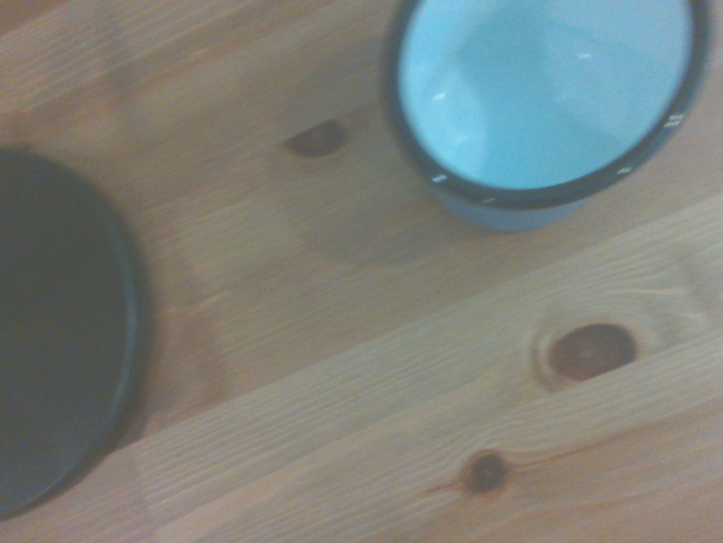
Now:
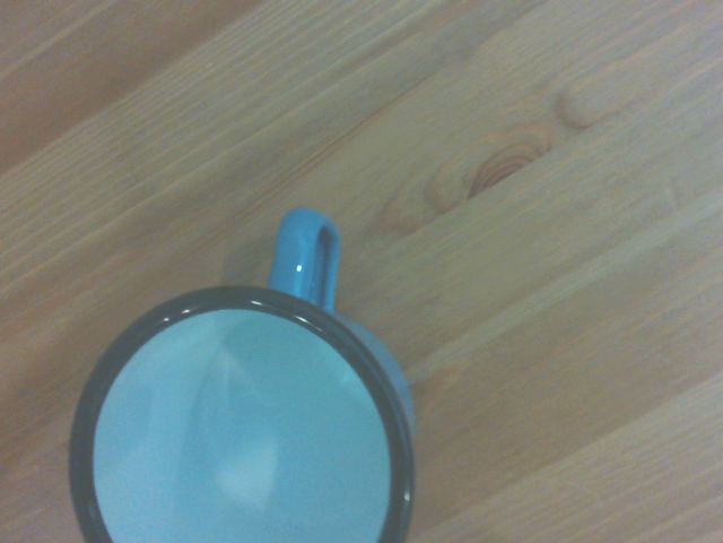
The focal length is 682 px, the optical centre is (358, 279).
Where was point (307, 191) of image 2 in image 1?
out of view
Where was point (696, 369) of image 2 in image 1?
out of view
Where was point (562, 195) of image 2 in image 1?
out of view
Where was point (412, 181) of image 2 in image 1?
out of view
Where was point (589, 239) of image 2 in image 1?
out of view
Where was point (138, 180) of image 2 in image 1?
out of view
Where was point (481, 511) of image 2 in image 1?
[673, 223]
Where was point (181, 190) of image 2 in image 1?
out of view
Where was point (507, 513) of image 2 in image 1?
[698, 225]
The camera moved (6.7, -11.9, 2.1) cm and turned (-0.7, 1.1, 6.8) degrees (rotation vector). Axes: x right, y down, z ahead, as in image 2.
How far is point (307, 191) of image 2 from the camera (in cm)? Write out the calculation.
Same point in image 1: out of view, so can't triangulate
Estimated depth: about 25.8 cm
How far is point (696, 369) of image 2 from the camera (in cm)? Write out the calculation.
Same point in image 1: out of view, so can't triangulate
Estimated depth: about 23.2 cm
